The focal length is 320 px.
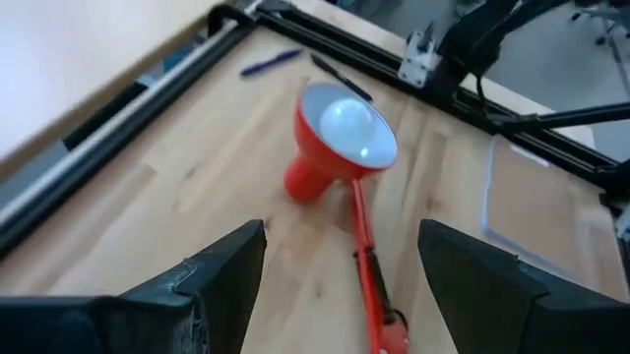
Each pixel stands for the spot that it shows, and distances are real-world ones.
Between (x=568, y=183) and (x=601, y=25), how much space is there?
4.45m

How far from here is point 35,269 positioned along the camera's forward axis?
0.31 m

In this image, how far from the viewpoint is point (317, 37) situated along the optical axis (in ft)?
1.98

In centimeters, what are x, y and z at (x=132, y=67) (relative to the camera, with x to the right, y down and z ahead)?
(-27.0, -16.6, 46.3)

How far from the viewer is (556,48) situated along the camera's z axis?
3000 millimetres

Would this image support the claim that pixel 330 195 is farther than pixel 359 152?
Yes

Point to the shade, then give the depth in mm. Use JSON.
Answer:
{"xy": [345, 128], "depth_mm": 320}

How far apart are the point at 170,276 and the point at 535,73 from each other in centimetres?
328.1

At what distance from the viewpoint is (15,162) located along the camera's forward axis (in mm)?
356

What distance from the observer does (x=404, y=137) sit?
1.764 ft

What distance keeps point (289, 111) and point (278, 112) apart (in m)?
0.02

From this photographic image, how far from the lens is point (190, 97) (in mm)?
472

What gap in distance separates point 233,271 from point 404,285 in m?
0.36

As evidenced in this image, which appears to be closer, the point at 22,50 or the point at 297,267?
the point at 297,267

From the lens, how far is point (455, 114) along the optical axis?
0.60 m

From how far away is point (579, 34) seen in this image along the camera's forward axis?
332.8 centimetres

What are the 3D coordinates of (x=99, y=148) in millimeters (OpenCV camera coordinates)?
(-259, -37, 377)

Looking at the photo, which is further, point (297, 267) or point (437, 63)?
point (437, 63)
